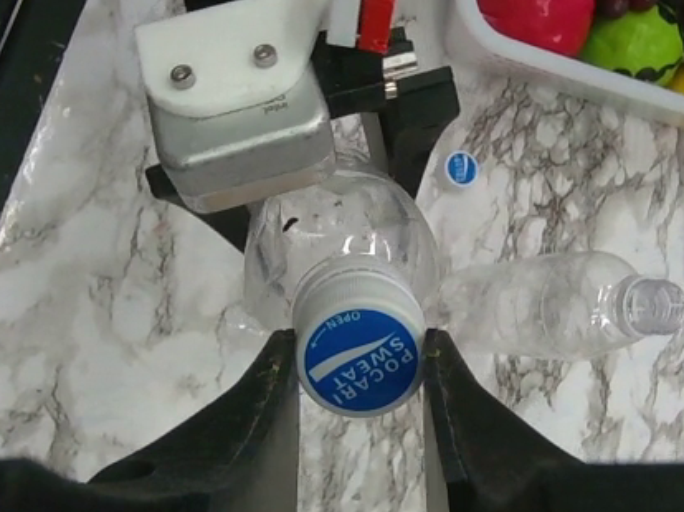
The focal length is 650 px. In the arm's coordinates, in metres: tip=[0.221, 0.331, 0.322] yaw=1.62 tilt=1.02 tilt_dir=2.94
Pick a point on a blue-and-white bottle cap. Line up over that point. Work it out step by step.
Blue-and-white bottle cap: pixel (460, 165)
Where the gripper would land: (366, 346)
Error right in the picture ≈ 0.181 m
Error up in the picture ≈ 0.128 m
Picture right, in the arm's axes = (cos(yaw), sin(yaw)) = (cos(1.62), sin(1.62)) = (-0.049, 0.999)
Picture up, in the arm's axes = (-sin(yaw), cos(yaw)) = (-0.999, -0.049)
Move = error right × picture right + error up × picture up = 0.181 × (-0.049, 0.999) + 0.128 × (-0.999, -0.049) = (-0.137, 0.175) m
Goal = tip + move = (0.221, 0.331) + (-0.137, 0.175) = (0.084, 0.506) m
Length of the move = √((-0.137)² + 0.175²) = 0.222 m
Lined up before moving (within 0.02 m)? 0.222 ≥ 0.02, so no
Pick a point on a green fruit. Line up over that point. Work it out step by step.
Green fruit: pixel (640, 43)
Where the gripper would land: (366, 346)
Error right in the picture ≈ 0.301 m
Error up in the picture ≈ 0.217 m
Picture right, in the arm's axes = (cos(yaw), sin(yaw)) = (cos(1.62), sin(1.62)) = (-0.049, 0.999)
Picture up, in the arm's axes = (-sin(yaw), cos(yaw)) = (-0.999, -0.049)
Move = error right × picture right + error up × picture up = 0.301 × (-0.049, 0.999) + 0.217 × (-0.999, -0.049) = (-0.232, 0.290) m
Goal = tip + move = (0.221, 0.331) + (-0.232, 0.290) = (-0.011, 0.621) m
Length of the move = √((-0.232)² + 0.290²) = 0.371 m
Lined up before moving (within 0.02 m)? 0.371 ≥ 0.02, so no
